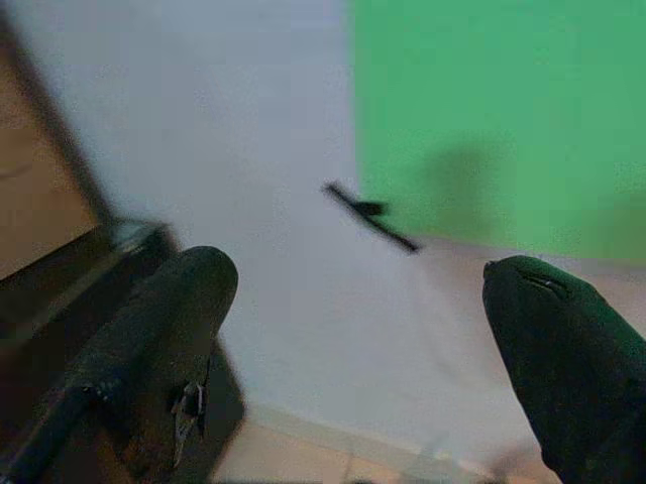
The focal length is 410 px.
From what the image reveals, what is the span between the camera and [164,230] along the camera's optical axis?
63.0 centimetres

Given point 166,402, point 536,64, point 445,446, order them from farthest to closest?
1. point 445,446
2. point 536,64
3. point 166,402

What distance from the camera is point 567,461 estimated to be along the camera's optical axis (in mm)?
70

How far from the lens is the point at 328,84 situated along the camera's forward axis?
1.240ft

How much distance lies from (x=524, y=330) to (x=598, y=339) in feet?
0.055

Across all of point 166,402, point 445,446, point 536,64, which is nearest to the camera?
point 166,402

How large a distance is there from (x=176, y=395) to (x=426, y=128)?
0.338 metres

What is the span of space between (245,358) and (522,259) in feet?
2.543

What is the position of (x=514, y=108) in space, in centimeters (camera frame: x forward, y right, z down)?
(32.3, 14.9, -10.5)

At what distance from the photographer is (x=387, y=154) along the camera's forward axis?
0.394 metres

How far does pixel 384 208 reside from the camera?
43.4 centimetres

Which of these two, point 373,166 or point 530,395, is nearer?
point 530,395

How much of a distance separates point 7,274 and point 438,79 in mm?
583

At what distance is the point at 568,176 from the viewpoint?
340mm

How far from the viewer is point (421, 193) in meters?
0.404

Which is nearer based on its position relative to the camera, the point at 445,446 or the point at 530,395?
the point at 530,395

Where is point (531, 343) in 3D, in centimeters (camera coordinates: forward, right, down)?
(8.0, 4.0, 2.0)

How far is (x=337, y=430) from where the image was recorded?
2.857 feet

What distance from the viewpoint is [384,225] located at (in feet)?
1.467

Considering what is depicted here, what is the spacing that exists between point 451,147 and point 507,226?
0.095m

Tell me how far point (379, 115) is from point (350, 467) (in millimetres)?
748

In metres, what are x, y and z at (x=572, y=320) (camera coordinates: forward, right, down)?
(0.071, 0.043, 0.014)

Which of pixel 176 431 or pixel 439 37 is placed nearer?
pixel 176 431
